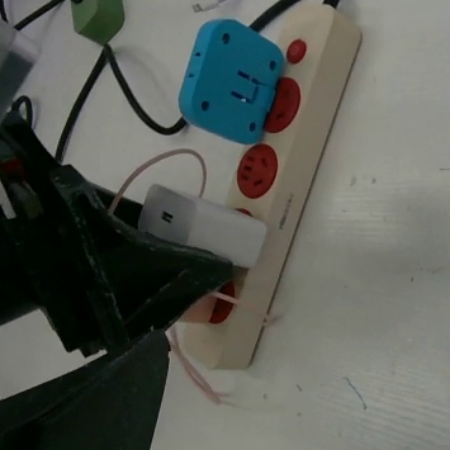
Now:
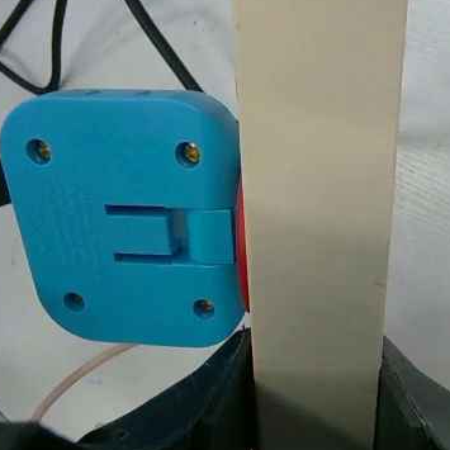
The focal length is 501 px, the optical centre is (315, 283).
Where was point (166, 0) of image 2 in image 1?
[105, 99]
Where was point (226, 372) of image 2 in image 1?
on the gripper
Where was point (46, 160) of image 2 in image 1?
moved
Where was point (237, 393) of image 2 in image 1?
on the gripper
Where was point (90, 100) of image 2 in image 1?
moved
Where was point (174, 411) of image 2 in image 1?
on the gripper
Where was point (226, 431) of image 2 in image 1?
on the gripper
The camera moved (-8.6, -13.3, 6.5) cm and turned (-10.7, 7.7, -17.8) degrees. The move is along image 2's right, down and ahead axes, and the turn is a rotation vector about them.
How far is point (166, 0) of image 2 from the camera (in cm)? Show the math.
In image 1: (105, 99)
Lens distortion: small
Without the rotation = (105, 99) rotated by (10.7, -7.7, 17.8) degrees = (89, -112)
Shift in y = -112 - 0 = -112 px
Pixels from centre = -112 - 283 = -395 px
Depth = (focal length * move down - pixels from centre * move ahead) / shift = (501 * (-13.3) - (-395) * 6.5) / (-112) = (-6663.3 - (-2567.5)) / (-112) = -4095.8 / (-112) = 36.6 cm
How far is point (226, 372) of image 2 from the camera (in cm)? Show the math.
In image 1: it moves with the camera, so can't triangulate
Depth by eye ≈ 10.8 cm
